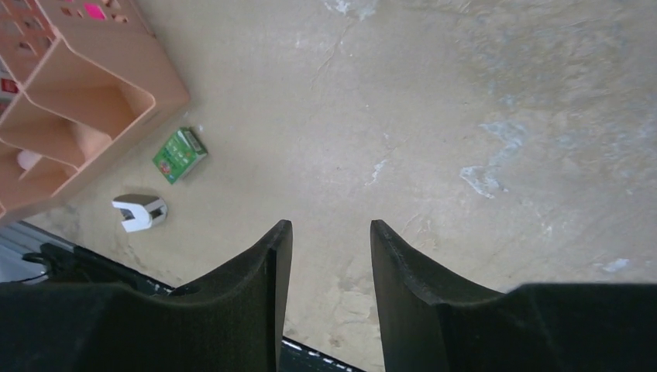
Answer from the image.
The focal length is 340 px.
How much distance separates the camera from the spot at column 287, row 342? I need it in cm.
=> It's 40.0 cm away.
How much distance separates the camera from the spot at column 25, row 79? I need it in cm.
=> It's 29.2 cm away.
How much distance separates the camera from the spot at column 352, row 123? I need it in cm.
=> It's 28.1 cm away.
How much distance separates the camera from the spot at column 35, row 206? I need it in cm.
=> It's 41.6 cm away.
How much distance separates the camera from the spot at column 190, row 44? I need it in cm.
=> It's 31.3 cm away.
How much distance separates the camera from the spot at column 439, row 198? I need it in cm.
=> It's 27.5 cm away.
